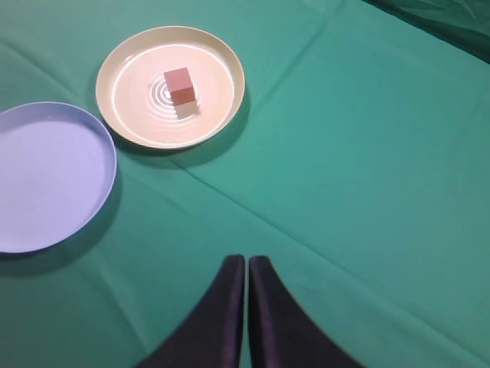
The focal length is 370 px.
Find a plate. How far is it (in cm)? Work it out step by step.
Pixel: (126, 115)
Edge pixels: (96, 88), (244, 88)
Apparent size = 244 - 96 = 148 px
Real size ~ 19.5 cm
Depth = focal length * real size / apparent size = 370 * 19.5 / 148 = 48.8 cm
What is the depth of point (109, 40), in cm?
56.1
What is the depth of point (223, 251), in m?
0.42
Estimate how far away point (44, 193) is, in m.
0.45
